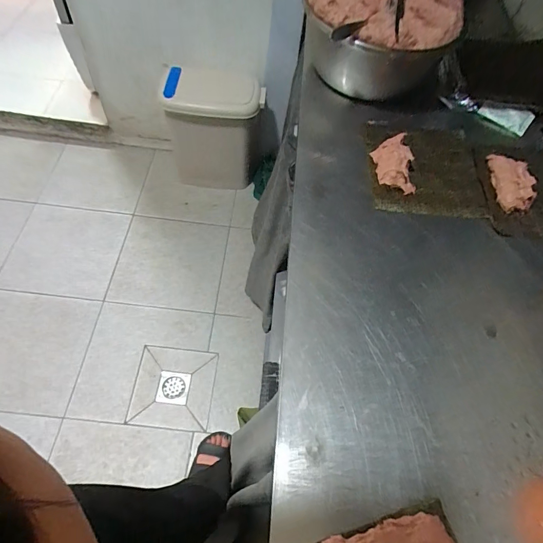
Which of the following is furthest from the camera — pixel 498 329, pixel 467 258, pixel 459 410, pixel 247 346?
pixel 247 346

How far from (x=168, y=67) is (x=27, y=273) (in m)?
0.88

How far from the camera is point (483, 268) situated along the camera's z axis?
53.9 cm

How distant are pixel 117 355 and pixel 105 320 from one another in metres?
0.14

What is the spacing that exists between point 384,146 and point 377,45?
14.8cm

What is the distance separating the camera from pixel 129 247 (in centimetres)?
147.1

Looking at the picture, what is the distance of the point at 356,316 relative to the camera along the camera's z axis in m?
0.48

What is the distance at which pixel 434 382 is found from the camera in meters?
0.45

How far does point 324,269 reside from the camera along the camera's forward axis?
522 millimetres

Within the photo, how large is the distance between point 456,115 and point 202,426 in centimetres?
104.3

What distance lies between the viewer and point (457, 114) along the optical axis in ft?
2.22

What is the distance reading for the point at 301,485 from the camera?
388 mm

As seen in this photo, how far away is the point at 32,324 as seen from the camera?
127.0cm

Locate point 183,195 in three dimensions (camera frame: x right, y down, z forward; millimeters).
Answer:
(-363, -313, 1552)

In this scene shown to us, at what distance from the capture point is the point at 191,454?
1.11m

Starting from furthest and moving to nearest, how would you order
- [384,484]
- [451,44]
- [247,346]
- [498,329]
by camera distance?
[247,346], [451,44], [498,329], [384,484]

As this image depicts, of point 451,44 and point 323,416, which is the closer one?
point 323,416

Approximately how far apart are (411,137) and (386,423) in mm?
456

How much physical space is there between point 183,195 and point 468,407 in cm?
134.5

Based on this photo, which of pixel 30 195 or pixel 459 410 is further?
pixel 30 195

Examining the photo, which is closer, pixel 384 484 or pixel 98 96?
pixel 384 484

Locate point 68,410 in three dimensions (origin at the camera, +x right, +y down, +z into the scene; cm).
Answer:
(-61.8, 42.3, 114.2)

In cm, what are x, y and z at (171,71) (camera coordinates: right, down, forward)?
(-32.2, -64.2, 120.8)
